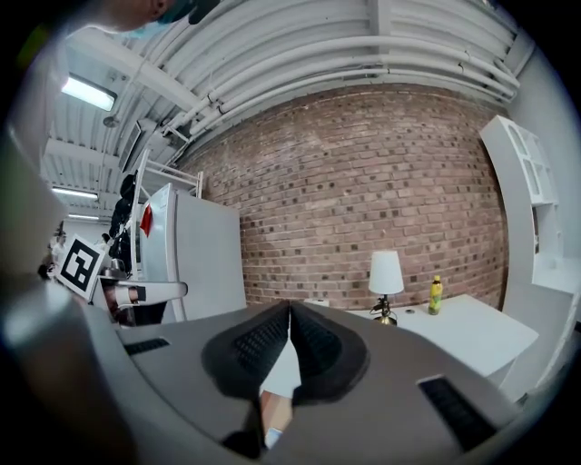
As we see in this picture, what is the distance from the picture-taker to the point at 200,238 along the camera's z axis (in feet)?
2.189

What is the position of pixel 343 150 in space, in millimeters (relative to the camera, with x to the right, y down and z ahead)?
(354, -579, 838)

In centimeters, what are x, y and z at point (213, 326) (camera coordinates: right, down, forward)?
(-4.3, 5.1, 6.0)

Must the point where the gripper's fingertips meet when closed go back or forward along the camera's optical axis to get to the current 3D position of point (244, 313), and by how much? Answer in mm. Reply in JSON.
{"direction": "back", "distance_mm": 24}

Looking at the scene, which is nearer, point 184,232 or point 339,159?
point 184,232

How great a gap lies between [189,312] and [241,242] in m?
0.638

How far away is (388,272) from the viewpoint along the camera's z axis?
1.641ft

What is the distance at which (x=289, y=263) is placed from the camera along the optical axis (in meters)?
0.928

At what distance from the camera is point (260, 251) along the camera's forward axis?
1.009 m

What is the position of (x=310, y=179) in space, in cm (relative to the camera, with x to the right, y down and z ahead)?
(11.9, -37.4, 90.8)

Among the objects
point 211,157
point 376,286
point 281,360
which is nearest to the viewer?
point 281,360

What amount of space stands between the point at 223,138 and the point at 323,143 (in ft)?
3.726

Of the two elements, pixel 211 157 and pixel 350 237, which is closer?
pixel 350 237

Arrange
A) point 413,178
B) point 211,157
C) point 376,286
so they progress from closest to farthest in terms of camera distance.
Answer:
point 376,286
point 413,178
point 211,157

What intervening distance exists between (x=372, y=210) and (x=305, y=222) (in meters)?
0.434

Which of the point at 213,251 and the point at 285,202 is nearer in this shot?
the point at 213,251

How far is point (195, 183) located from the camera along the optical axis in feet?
3.900

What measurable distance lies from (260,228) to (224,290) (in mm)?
501

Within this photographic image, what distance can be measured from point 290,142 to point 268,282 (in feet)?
3.630

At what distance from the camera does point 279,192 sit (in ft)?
3.211

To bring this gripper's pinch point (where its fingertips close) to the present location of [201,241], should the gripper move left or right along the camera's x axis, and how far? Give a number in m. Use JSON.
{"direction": "left", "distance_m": 0.495}

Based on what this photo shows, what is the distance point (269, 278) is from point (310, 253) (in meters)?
0.359

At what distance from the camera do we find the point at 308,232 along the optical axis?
89.6 cm

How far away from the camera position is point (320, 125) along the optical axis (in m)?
0.902

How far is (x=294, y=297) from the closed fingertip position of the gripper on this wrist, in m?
0.888

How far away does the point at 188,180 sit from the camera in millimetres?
1140

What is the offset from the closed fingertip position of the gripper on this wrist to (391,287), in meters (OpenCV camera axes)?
(0.421, 0.174, 0.373)
